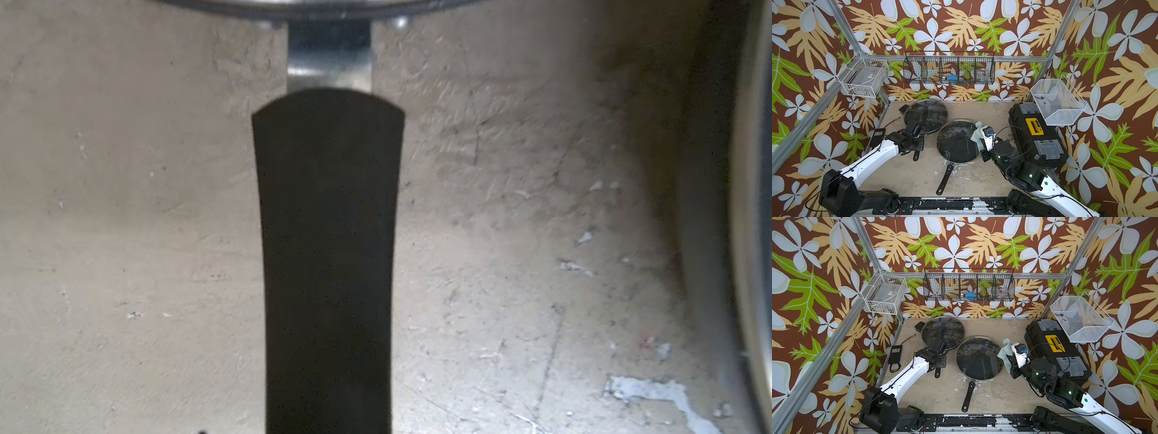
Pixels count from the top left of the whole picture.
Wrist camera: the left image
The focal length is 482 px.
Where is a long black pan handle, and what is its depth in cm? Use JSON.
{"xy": [330, 259], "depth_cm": 10.5}
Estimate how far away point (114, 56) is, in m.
0.202
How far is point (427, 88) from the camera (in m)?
0.198
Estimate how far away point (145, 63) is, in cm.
20.1
